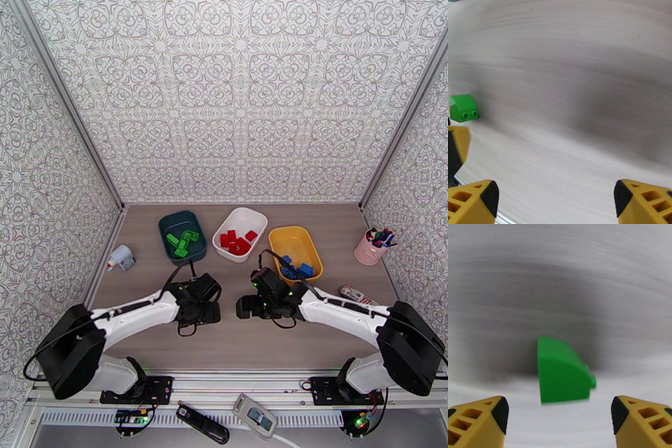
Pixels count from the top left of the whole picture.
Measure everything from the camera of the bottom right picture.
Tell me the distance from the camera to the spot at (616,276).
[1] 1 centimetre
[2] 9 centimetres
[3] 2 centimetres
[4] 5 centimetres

2

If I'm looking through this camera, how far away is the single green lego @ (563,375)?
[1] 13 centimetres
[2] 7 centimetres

2

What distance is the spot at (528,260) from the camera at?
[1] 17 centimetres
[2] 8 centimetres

2

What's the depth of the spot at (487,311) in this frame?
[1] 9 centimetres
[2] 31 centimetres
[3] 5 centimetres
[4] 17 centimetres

1

